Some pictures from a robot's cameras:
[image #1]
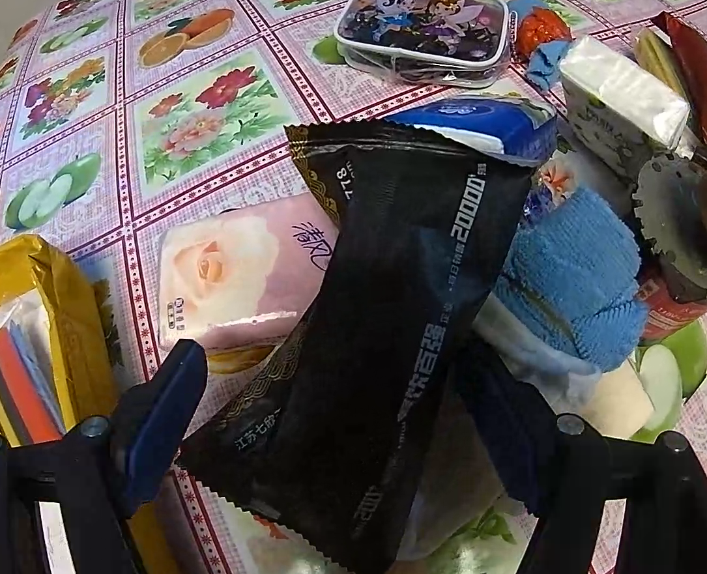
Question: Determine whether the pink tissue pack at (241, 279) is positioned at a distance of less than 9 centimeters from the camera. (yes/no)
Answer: no

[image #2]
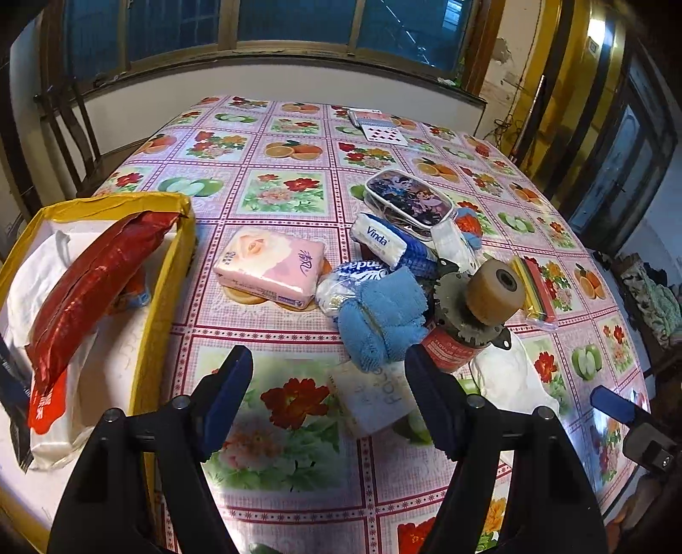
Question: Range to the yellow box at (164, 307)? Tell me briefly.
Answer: About 15.0 centimeters from the camera.

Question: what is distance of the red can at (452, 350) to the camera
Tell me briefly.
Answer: It's about 15.0 centimeters away.

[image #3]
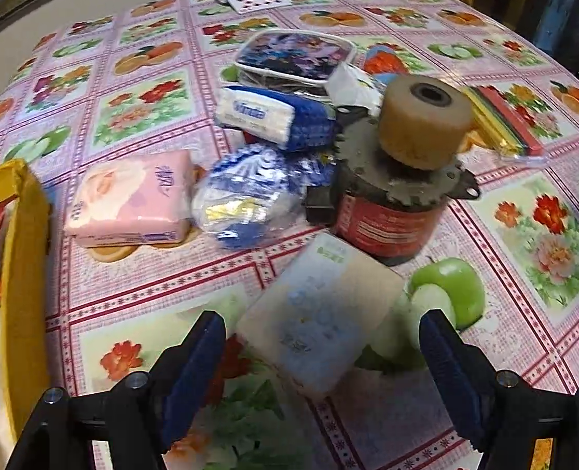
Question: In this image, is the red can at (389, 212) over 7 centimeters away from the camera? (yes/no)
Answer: yes

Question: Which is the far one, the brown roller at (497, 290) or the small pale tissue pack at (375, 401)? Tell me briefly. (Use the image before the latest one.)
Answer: Looks like the small pale tissue pack.

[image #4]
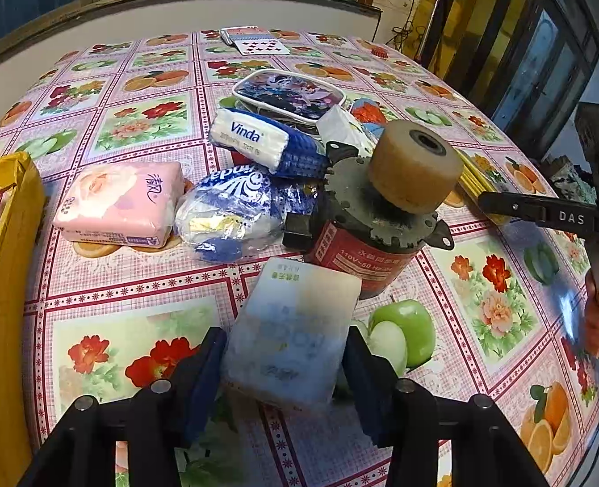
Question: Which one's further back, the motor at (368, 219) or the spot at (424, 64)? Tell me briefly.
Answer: I'd go with the spot at (424, 64).

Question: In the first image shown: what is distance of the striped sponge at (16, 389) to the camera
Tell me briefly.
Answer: Approximately 13.2 centimeters.

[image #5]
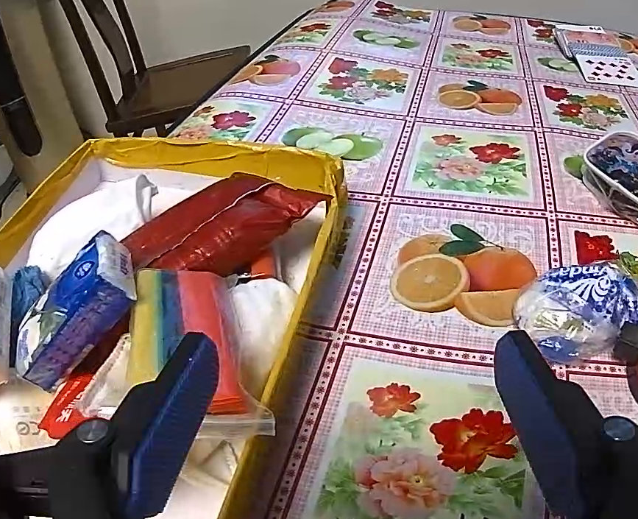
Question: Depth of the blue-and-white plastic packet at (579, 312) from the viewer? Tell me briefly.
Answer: 20.8 centimeters from the camera.

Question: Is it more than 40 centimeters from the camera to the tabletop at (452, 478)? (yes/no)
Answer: no

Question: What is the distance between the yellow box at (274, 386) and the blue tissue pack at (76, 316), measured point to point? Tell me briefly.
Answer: Estimated: 9.2 centimeters.

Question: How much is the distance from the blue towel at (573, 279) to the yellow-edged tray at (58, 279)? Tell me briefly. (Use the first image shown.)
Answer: Roughly 19.0 centimeters.

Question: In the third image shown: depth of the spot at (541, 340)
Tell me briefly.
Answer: Approximately 12.7 centimeters.

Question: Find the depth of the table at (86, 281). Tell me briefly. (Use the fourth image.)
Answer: Somewhere near 12.2 centimeters.

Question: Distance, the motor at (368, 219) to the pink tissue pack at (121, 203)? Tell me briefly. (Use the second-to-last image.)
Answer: I'd say 12.8 centimeters.

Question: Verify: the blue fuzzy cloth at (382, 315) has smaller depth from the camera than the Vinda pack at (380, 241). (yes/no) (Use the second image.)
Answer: yes

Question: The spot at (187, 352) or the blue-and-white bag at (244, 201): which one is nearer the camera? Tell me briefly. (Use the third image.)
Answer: The spot at (187, 352) is nearer the lens.

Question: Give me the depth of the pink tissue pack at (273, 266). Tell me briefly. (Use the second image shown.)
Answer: 18.9 centimeters, roughly.

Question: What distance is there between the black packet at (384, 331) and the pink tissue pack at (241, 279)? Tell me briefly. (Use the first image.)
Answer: 7.1 centimeters or so.

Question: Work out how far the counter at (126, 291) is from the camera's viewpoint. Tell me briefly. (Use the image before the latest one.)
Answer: 12.5 centimeters, roughly.

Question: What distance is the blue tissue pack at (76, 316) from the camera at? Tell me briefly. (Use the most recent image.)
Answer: Approximately 17.9 centimeters.

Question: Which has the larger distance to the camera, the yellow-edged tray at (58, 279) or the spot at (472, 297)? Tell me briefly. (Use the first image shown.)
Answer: It's the yellow-edged tray at (58, 279).

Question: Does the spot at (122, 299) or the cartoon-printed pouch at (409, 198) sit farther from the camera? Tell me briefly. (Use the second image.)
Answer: It's the cartoon-printed pouch at (409, 198).

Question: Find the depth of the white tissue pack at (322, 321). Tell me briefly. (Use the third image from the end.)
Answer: About 12.6 centimeters from the camera.

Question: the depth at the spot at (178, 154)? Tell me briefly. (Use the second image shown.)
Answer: The depth is 31.6 centimeters.

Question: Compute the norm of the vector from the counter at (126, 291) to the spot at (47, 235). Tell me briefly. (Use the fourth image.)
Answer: It comes to 8.9 centimeters.

